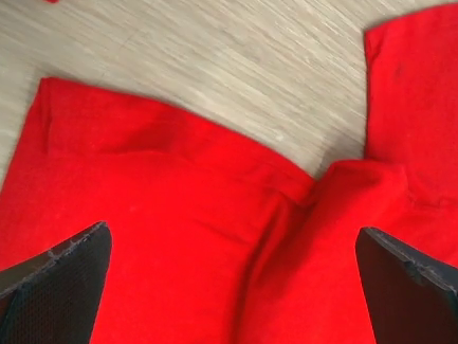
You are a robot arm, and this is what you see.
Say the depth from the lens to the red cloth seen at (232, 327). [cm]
37.6
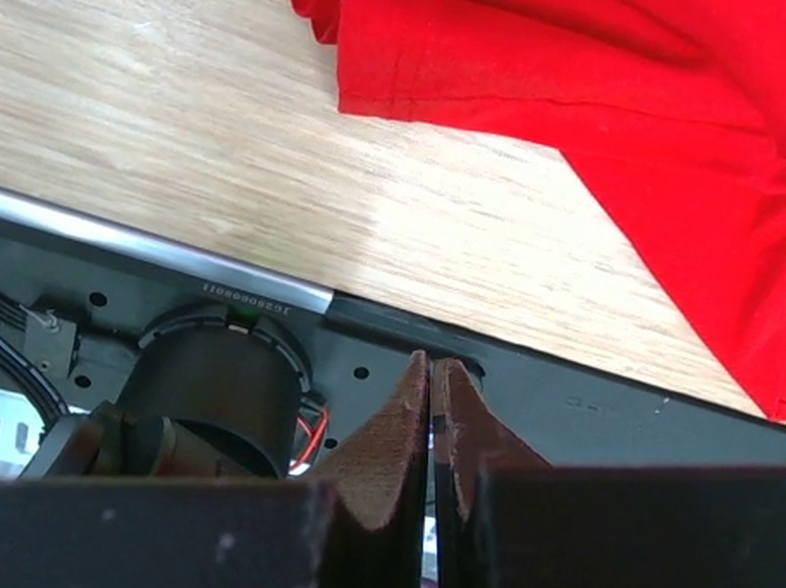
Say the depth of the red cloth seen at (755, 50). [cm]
22.2
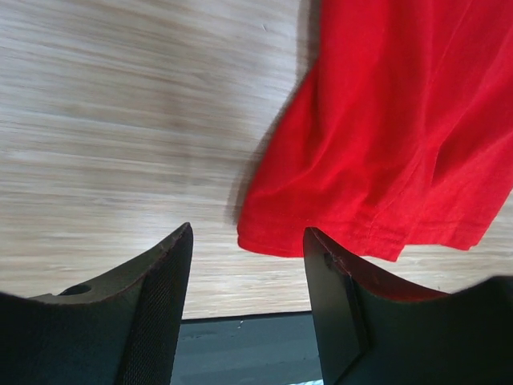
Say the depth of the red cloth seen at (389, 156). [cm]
17.3
